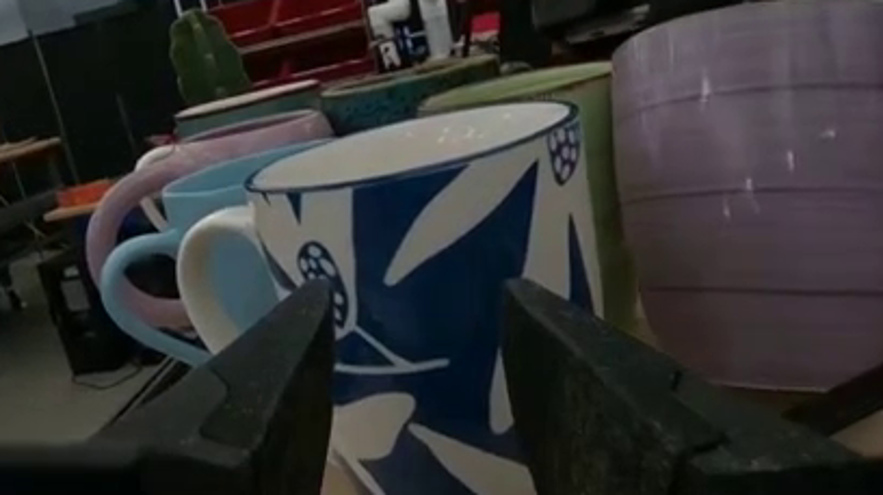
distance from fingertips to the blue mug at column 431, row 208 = 3.4 cm
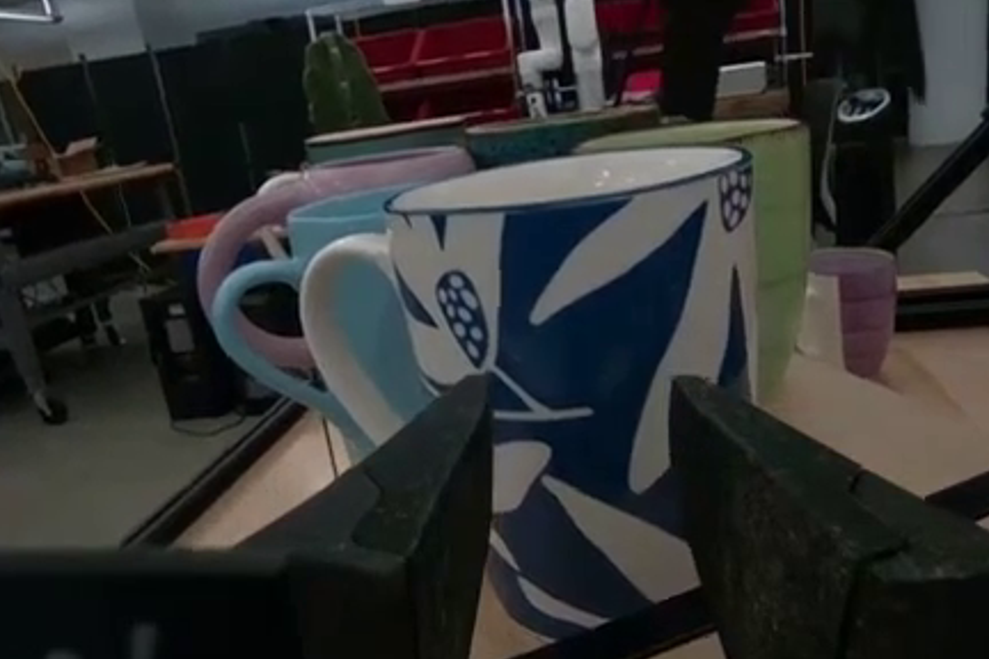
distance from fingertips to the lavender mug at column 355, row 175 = 23.8 cm
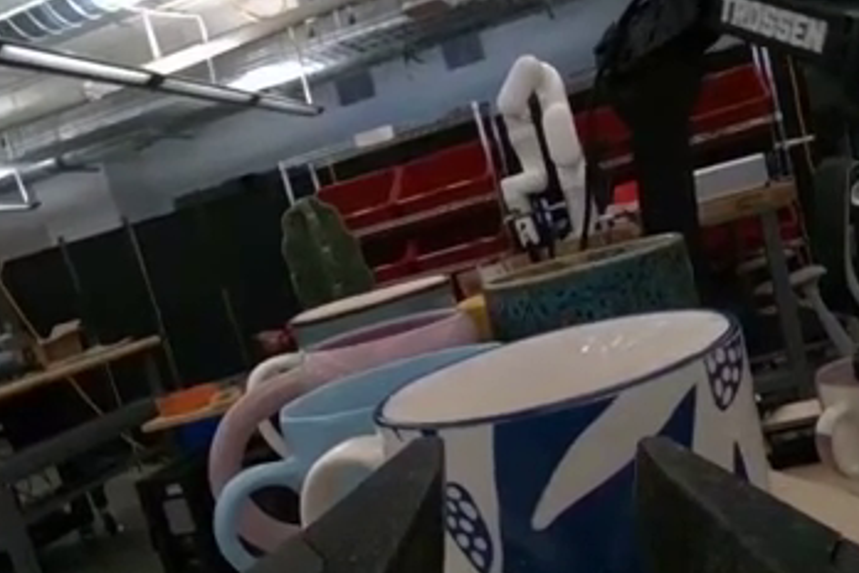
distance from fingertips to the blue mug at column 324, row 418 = 15.4 cm
